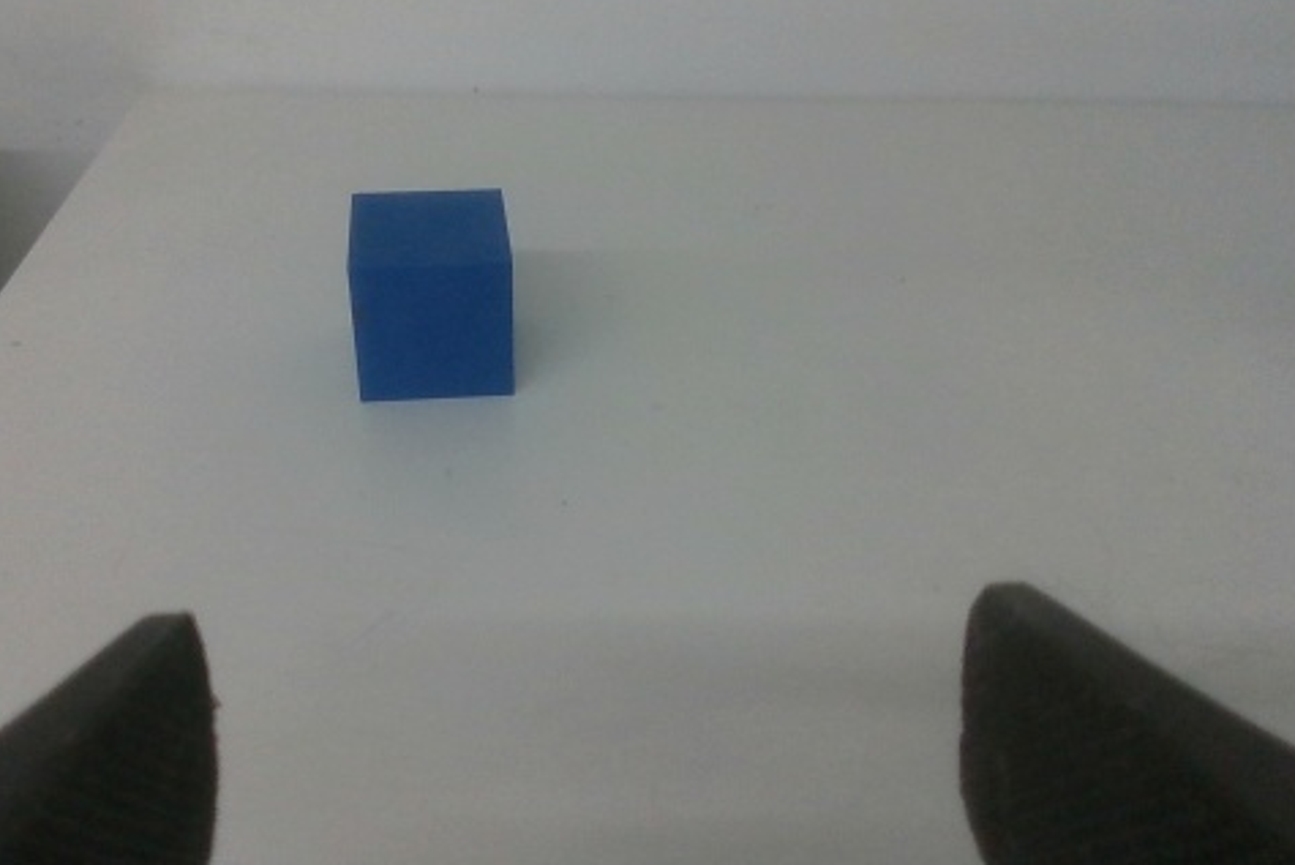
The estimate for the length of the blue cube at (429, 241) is 7 cm.
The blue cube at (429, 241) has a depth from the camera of 38 cm.
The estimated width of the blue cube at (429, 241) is 5 cm.
